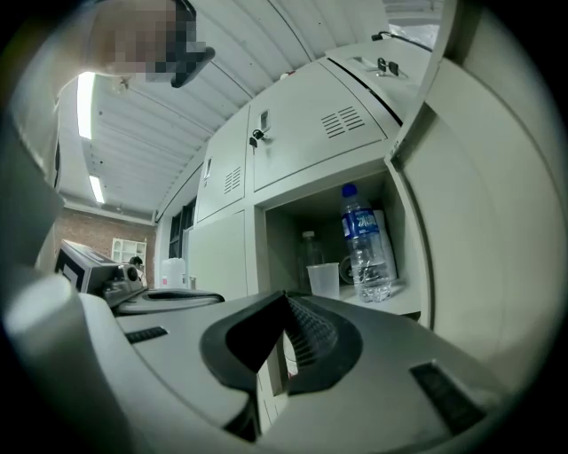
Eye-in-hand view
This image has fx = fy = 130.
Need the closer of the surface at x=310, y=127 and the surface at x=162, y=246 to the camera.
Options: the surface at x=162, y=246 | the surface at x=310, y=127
the surface at x=310, y=127
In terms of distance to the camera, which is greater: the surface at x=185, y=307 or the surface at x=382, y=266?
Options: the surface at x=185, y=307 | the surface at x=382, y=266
the surface at x=382, y=266
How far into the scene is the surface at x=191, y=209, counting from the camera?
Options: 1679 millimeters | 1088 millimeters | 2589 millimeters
2589 millimeters
